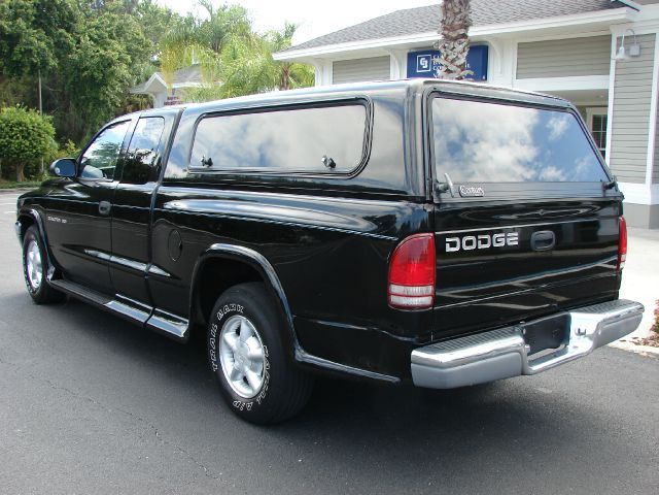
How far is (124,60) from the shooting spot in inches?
1131

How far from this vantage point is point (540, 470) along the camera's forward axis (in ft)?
11.2

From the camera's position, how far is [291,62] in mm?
19422

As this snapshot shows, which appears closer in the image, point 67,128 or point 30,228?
point 30,228

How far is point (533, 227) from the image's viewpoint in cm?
355

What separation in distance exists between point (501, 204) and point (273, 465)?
1.83 metres

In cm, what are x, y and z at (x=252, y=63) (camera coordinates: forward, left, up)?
(2028, 239, 573)

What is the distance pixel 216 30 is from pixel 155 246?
35683 millimetres

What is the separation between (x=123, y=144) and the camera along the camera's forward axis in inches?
208

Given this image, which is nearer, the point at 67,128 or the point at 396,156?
the point at 396,156

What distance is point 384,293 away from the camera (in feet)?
10.2

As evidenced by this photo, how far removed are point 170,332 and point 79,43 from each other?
2586 centimetres

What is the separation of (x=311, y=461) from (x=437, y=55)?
44.0 feet

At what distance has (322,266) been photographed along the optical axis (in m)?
3.35

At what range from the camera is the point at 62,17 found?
25.8 meters

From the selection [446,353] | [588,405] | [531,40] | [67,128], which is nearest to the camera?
[446,353]

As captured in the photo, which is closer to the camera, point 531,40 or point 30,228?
point 30,228

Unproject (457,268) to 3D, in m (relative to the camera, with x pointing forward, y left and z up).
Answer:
(3.19, -0.63, -0.10)

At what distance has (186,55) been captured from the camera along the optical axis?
29.5m

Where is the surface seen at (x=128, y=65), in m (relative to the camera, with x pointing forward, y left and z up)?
(30.53, 9.44, 8.52)

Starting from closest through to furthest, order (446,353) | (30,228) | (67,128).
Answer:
(446,353), (30,228), (67,128)

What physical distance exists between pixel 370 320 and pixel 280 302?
0.61 metres

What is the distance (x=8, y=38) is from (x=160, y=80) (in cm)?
1034
